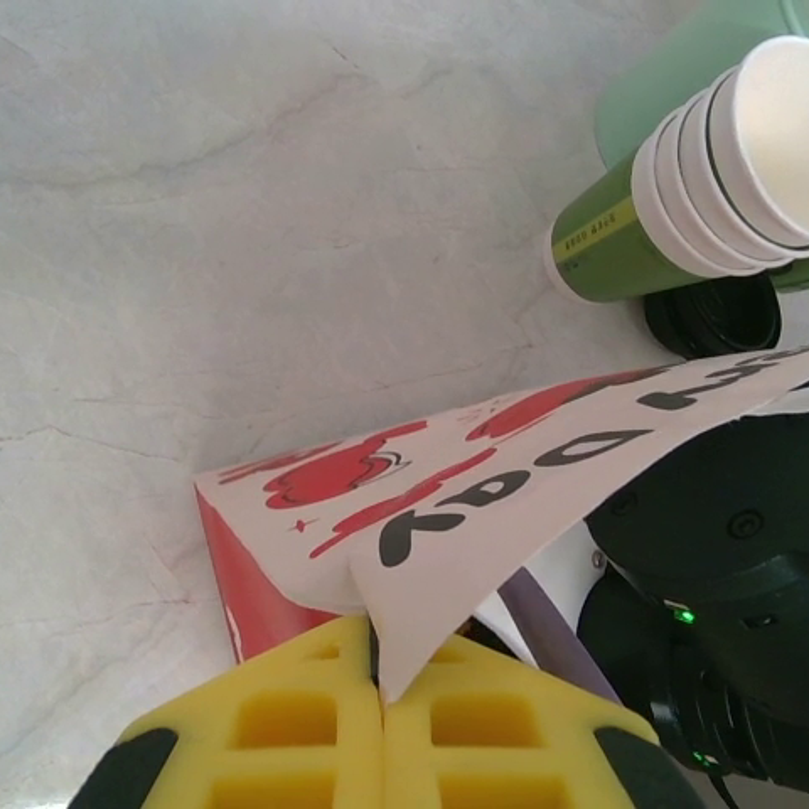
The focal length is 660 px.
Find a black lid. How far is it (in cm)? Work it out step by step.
Pixel: (728, 316)
Edges: (648, 326), (779, 309)
Apparent size = sqrt((779 - 648)**2 + (326 - 309)**2) = 132 px
Physical size ~ 8.4 cm
Depth = focal length * physical size / apparent size = 660 * 8.4 / 132 = 42.0 cm
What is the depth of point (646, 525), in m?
0.135
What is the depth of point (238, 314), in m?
0.339
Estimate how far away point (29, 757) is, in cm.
28.4
